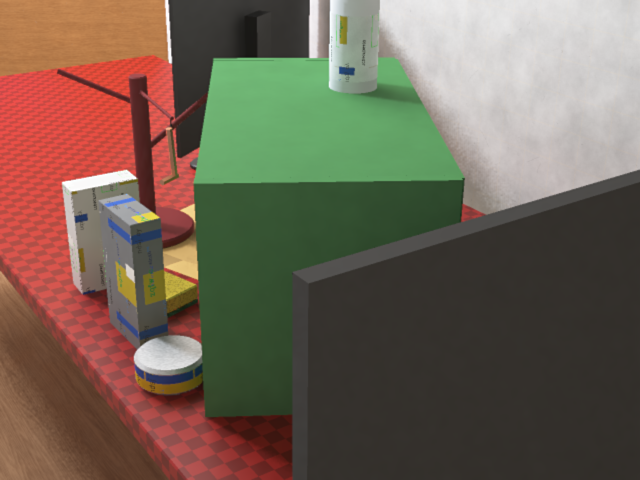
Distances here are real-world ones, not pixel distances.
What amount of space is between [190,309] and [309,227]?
0.370 metres

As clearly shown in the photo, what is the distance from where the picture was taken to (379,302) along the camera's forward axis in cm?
66.9

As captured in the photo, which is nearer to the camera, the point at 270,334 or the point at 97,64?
the point at 270,334

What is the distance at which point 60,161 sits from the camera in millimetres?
1782

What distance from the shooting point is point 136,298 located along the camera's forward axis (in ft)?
3.705

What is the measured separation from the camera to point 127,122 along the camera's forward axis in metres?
2.004

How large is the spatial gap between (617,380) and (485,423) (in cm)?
17.7

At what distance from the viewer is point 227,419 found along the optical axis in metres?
1.039

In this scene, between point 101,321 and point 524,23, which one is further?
point 524,23

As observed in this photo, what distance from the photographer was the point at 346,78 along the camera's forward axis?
121.4 cm

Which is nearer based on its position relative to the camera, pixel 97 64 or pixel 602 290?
pixel 602 290

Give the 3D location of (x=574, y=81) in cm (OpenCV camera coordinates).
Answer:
(38.7, -24.1, 141.1)

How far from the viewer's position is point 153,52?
3.722 m

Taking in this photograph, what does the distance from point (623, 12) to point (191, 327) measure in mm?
744

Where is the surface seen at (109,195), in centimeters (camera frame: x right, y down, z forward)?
(-28.6, -6.1, 126.4)

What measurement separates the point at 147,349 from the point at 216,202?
26.1 cm

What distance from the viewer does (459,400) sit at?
2.509ft
